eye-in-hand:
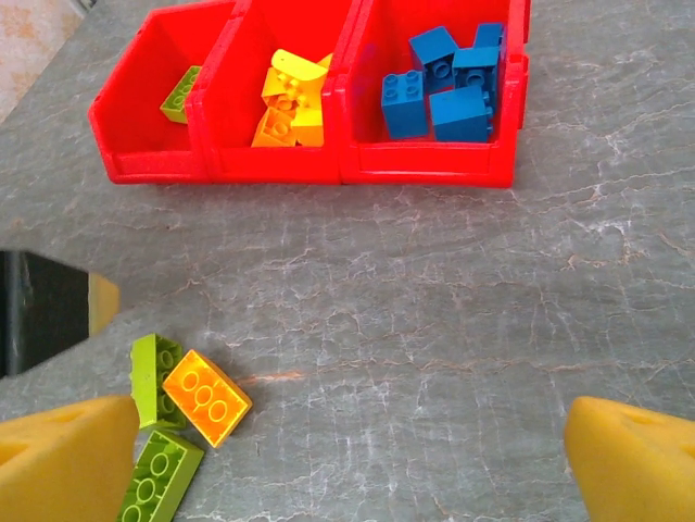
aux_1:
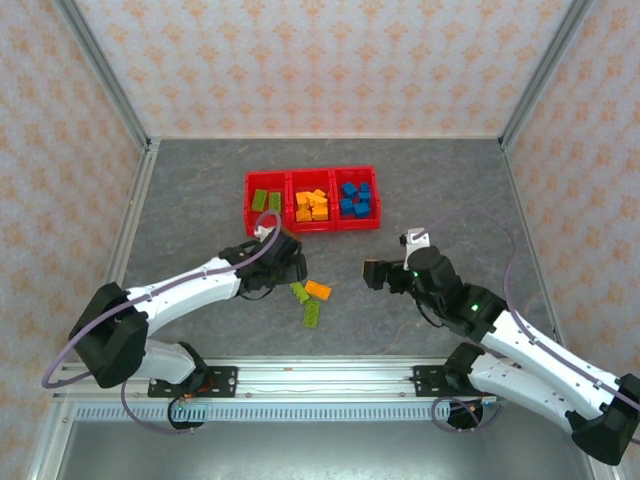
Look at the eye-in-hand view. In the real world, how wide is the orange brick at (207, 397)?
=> Something like 3 cm.
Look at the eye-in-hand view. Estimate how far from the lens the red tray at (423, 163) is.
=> Roughly 29 cm.
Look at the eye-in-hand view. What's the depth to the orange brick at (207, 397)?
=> About 28 cm from the camera.
